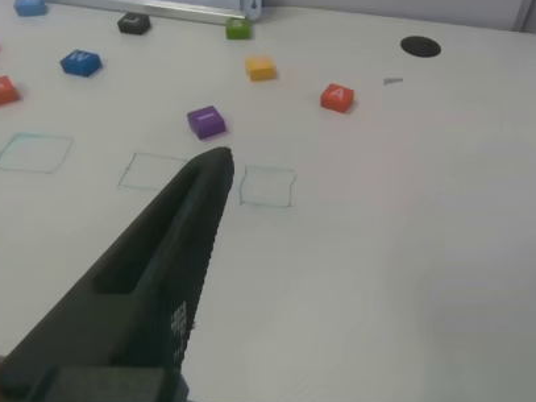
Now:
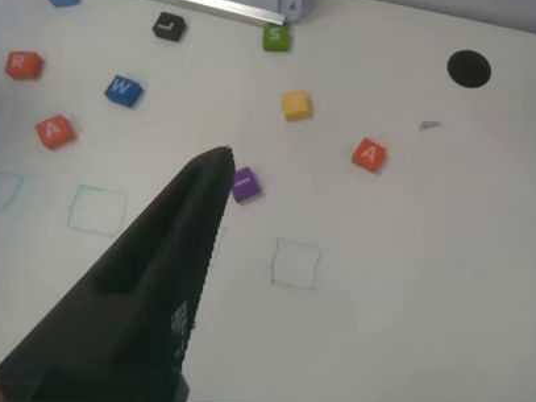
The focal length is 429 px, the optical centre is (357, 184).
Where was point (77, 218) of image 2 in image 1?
[7, 160]
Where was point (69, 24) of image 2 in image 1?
[32, 26]
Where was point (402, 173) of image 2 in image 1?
[373, 113]
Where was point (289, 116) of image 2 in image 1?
[253, 76]
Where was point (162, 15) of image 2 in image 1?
[128, 13]
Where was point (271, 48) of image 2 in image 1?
[234, 36]
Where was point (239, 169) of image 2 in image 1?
[201, 115]
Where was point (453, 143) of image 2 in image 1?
[418, 92]
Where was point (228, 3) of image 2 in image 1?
[193, 6]
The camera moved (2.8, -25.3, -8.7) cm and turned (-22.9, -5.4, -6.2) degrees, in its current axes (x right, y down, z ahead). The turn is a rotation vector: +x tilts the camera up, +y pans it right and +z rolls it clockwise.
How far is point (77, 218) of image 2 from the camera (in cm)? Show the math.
Match in image 1: (7, 160)
Lens distortion: too large to triangulate
Depth by eye ≈ 46.9 cm
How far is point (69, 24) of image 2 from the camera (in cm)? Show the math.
Match in image 1: (32, 26)
Lens distortion: small
With the camera's turn undone = (32, 26) rotated by (22.9, 5.4, 6.2) degrees = (42, -239)
Shift in y = -239 − 24 = -263 px
Pixels from centre = -239 − 184 = -423 px
Depth = (focal length × move down − pixels from centre × move ahead) / shift = (429 × (-25.3) − (-423) × (-8.7)) / (-263) = (-10853.7 − 3680.1) / (-263) = -14533.8 / (-263) = 55.3 cm
